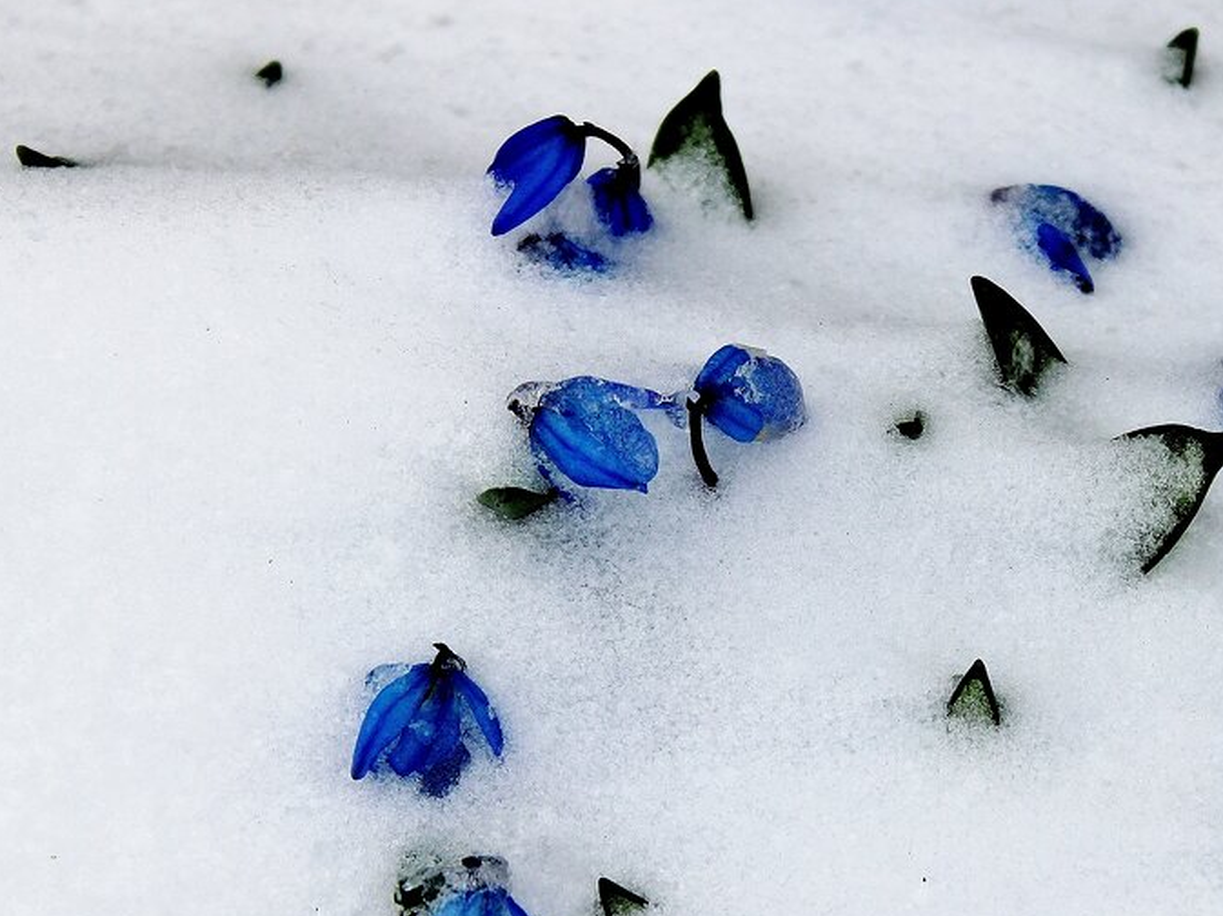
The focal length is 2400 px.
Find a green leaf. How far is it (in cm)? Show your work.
Position in the image: (704, 139)
Edge pixels: (682, 100), (749, 220)
Apparent size = √((749 − 682)² + (220 − 100)²) = 137 px
True size ≈ 2.0 cm
Distance from the camera = focal length × true size / apparent size = 2400 × 2.0 / 137 = 35.0 cm
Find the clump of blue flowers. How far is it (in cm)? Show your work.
Position in the image: (622, 435)
Edge pixels: (484, 497), (798, 386)
Apparent size = √((798 − 484)² + (497 − 386)²) = 333 px
True size ≈ 4.5 cm
Distance from the camera = focal length × true size / apparent size = 2400 × 4.5 / 333 = 32.4 cm
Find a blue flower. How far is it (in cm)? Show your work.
Position in the image: (426, 724)
Edge pixels: (353, 758), (487, 696)
Apparent size = √((487 − 353)² + (758 − 696)²) = 148 px
True size ≈ 1.9 cm
Distance from the camera = focal length × true size / apparent size = 2400 × 1.9 / 148 = 30.8 cm
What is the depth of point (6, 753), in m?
0.313
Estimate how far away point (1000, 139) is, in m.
0.376
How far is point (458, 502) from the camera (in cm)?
32.7
